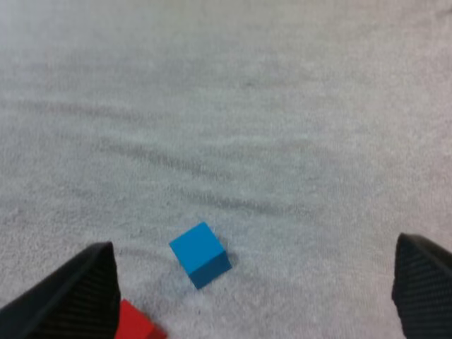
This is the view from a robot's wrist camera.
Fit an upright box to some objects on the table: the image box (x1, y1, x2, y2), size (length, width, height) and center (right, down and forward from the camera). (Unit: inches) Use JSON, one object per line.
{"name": "blue cube", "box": [170, 222, 232, 289], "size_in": [1.6, 1.5, 1.4], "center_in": [-0.8, 3.1, 15.1]}

